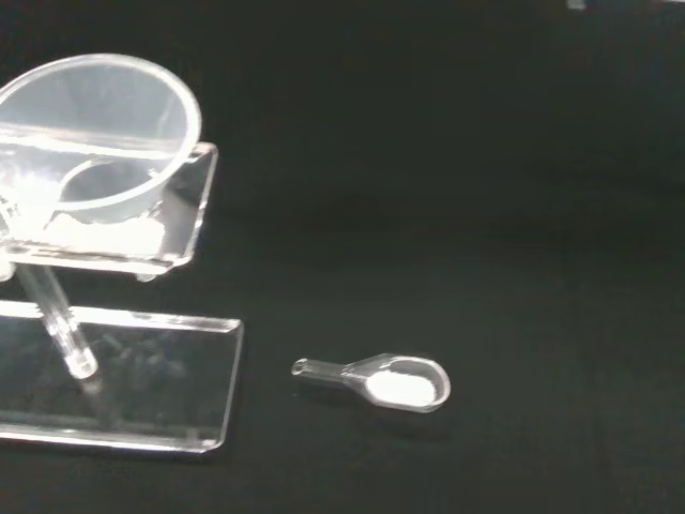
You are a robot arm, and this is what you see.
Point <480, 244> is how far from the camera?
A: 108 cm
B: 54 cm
B
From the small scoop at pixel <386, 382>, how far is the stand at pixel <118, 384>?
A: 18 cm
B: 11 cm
A
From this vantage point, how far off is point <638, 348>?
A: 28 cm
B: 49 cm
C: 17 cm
B
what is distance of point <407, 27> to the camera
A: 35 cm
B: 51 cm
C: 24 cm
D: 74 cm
D
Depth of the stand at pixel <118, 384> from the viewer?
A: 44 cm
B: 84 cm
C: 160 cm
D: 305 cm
A
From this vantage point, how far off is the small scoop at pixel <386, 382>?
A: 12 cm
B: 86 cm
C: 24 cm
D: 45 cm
D
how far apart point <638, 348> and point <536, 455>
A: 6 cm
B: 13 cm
B
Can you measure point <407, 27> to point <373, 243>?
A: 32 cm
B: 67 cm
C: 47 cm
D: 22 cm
A
